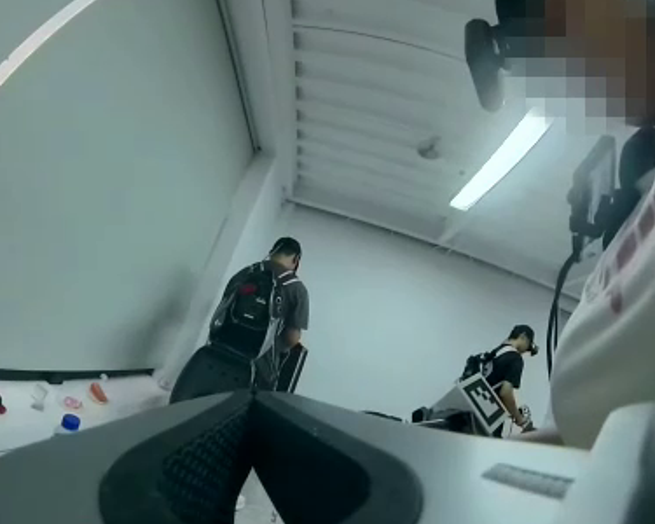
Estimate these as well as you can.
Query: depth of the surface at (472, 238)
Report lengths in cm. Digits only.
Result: 336.0
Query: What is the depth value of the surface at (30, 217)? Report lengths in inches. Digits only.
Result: 18.7
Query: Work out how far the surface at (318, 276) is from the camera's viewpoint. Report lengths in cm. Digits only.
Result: 313.4
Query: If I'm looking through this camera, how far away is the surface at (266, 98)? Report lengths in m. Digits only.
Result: 1.814
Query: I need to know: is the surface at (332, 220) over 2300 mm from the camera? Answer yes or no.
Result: Yes.
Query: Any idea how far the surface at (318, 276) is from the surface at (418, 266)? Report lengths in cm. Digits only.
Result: 124.7
